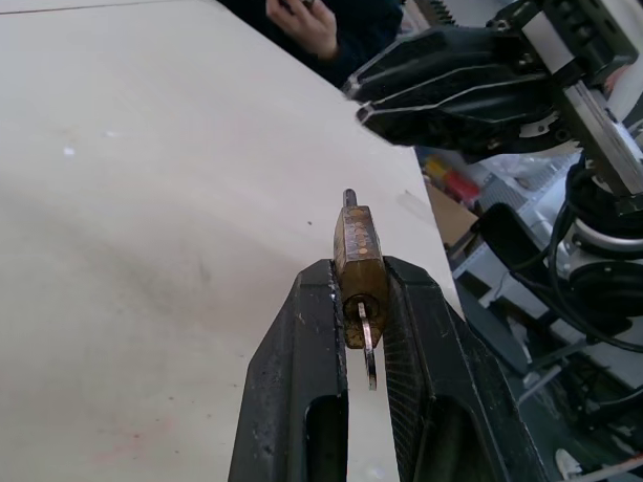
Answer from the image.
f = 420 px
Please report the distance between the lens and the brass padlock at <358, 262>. 9.0 cm
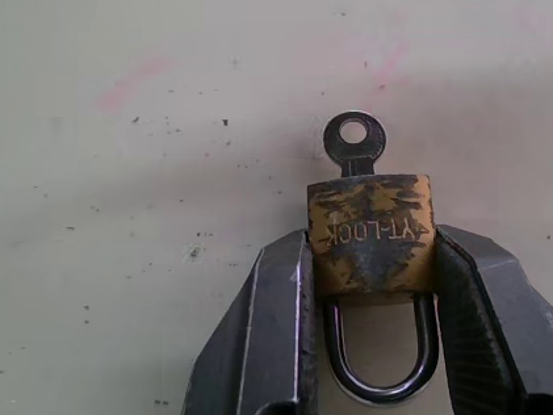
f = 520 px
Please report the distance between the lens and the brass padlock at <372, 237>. 9.1 cm
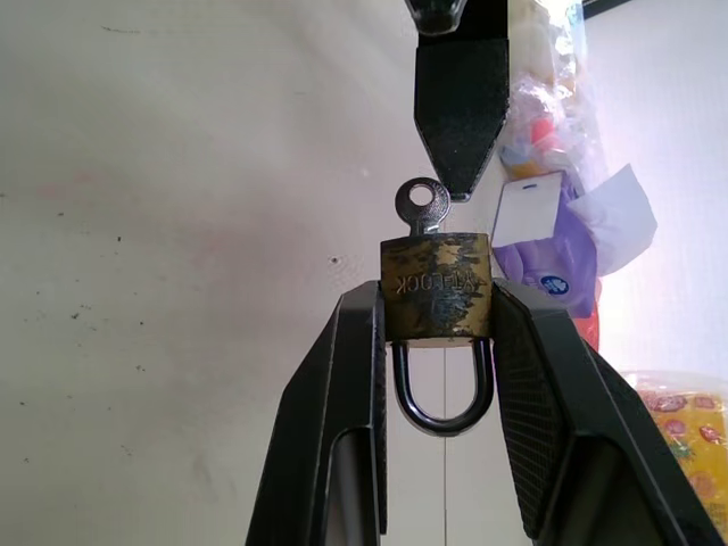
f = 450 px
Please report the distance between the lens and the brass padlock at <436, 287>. 9.1 cm
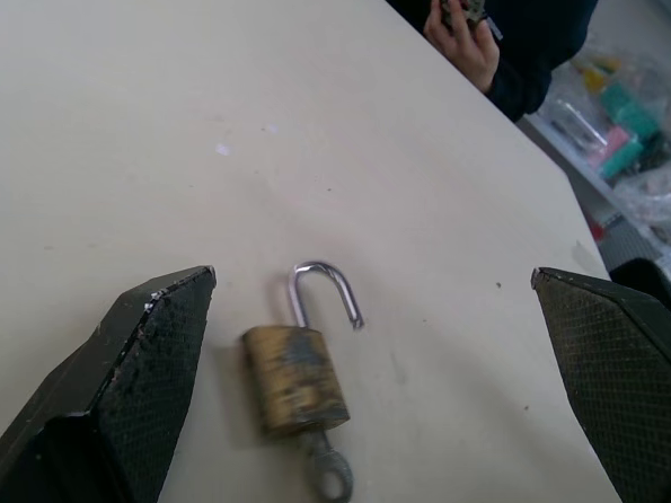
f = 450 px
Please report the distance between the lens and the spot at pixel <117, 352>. 6.4 cm
